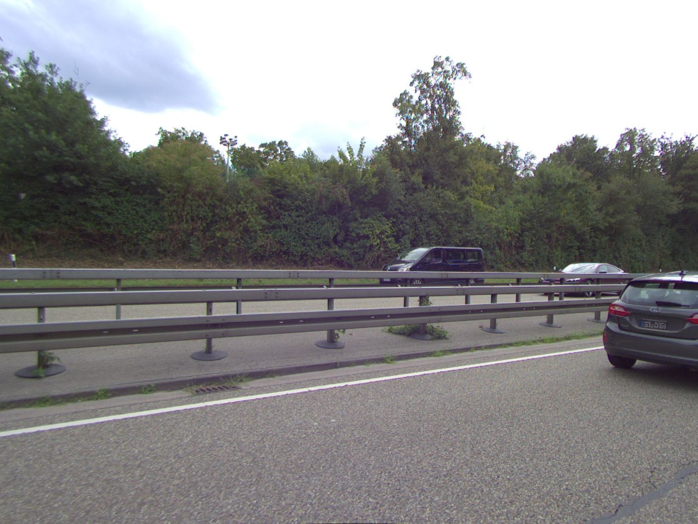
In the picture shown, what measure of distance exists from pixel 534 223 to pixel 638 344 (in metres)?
33.4

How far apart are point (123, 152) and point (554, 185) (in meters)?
33.0

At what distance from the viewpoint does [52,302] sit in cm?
533

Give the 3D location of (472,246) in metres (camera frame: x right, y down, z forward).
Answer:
(9.67, -1.19, 33.30)

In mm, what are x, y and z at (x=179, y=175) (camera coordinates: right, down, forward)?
(-8899, -4357, 22772)

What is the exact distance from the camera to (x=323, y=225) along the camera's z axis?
26.1 metres

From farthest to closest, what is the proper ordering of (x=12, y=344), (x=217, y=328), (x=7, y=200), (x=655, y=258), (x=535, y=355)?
(x=655, y=258) > (x=7, y=200) > (x=535, y=355) > (x=217, y=328) > (x=12, y=344)

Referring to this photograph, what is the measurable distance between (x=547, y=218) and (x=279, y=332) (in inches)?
1389

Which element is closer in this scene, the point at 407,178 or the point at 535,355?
the point at 535,355

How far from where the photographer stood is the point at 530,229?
1412 inches

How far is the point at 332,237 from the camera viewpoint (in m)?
29.3

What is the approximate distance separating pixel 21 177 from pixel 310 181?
47.2ft

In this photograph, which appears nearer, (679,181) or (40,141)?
(40,141)

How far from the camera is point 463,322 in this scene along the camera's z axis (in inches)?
379

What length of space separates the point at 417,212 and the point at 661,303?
2562 centimetres

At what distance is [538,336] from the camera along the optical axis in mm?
8780

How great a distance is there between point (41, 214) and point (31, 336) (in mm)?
18344

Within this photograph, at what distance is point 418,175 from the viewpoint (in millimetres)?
30996

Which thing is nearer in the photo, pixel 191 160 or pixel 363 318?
pixel 363 318

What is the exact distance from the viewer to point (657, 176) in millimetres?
46134

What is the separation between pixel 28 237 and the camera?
65.8 ft

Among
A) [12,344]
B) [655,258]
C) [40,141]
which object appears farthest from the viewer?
[655,258]

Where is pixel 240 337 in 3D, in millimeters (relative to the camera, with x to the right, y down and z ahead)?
(-1846, 1237, 7343)
